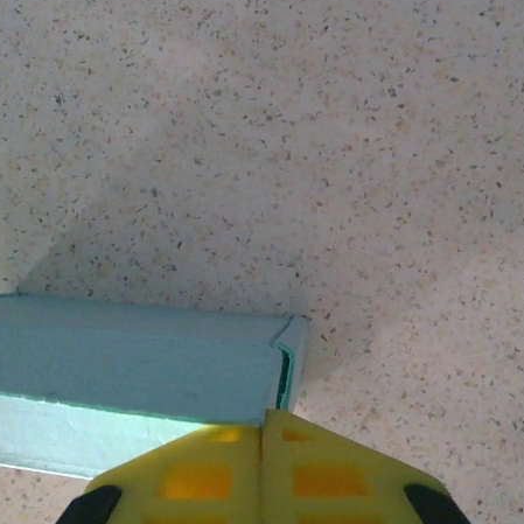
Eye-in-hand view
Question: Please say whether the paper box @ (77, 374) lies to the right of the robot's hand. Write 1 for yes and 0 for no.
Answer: 0

